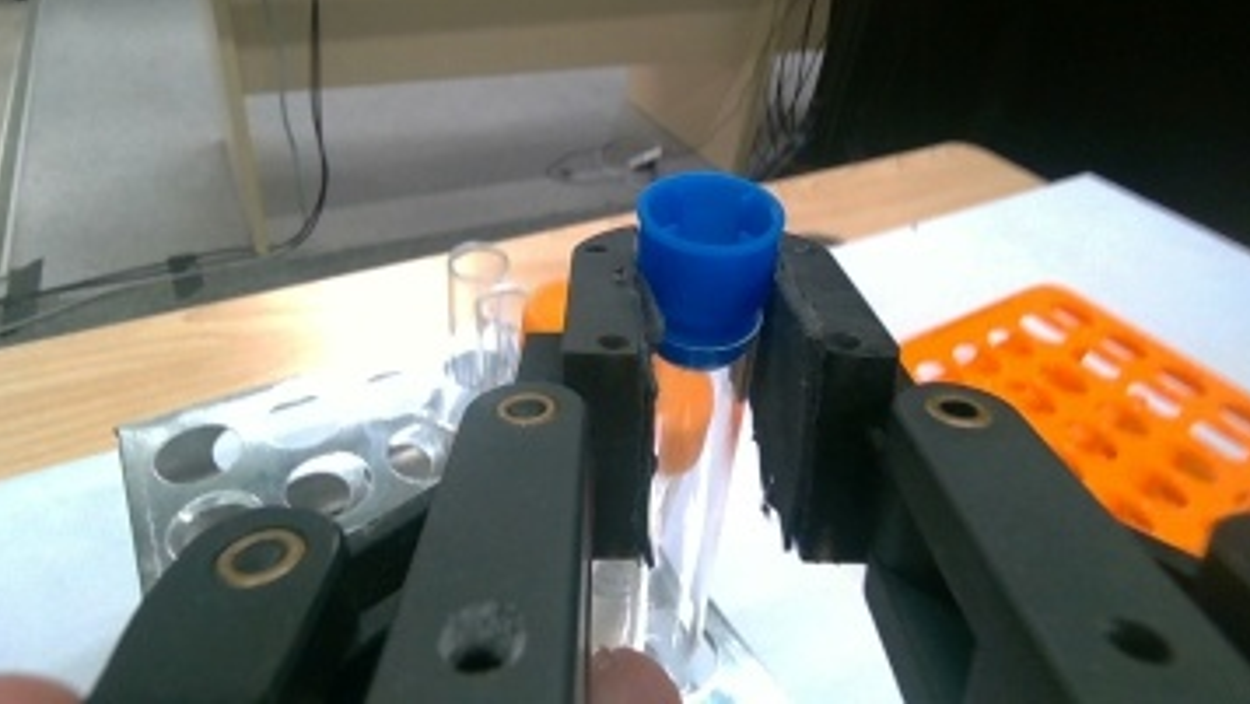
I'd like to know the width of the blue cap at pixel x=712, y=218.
1.7cm
